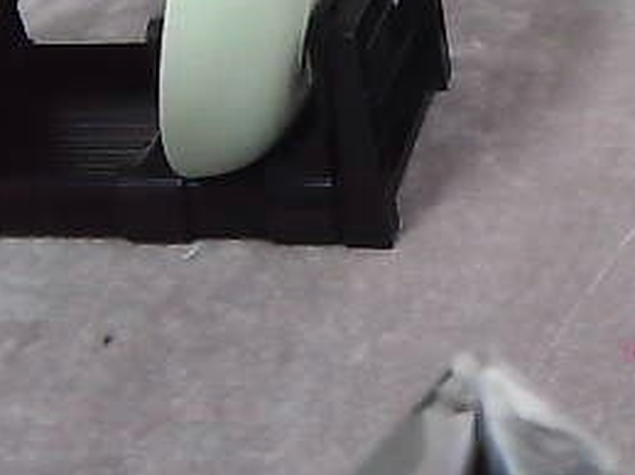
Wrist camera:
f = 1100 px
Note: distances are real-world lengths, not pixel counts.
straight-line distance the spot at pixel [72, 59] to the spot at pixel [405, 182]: 169 mm
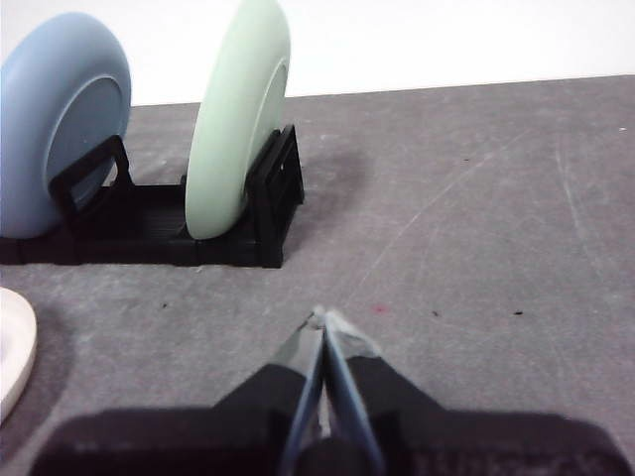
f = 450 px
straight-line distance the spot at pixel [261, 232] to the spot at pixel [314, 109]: 388 mm
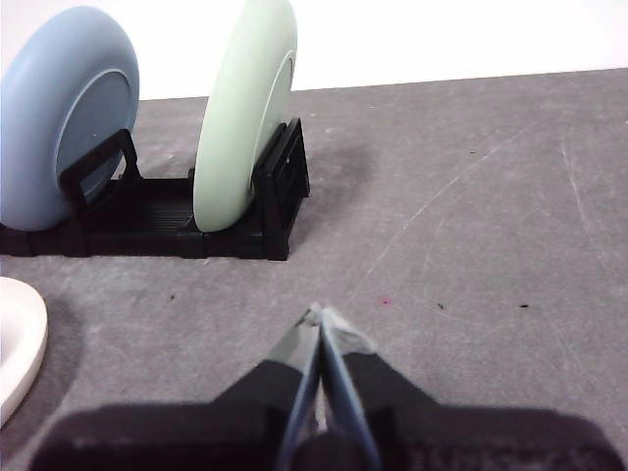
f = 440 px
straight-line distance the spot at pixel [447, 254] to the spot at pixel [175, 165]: 361 mm
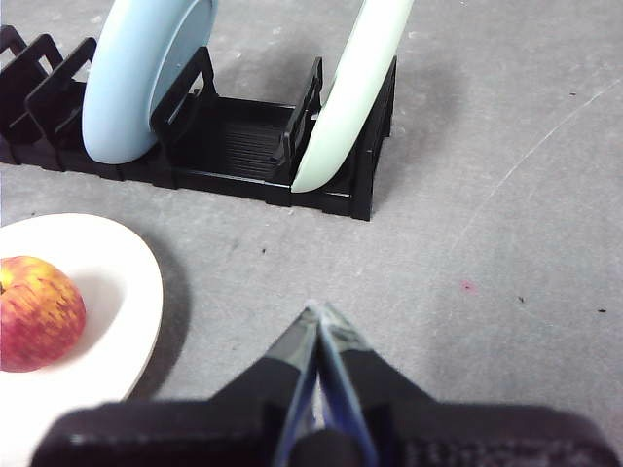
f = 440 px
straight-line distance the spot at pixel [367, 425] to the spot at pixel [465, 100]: 436 mm
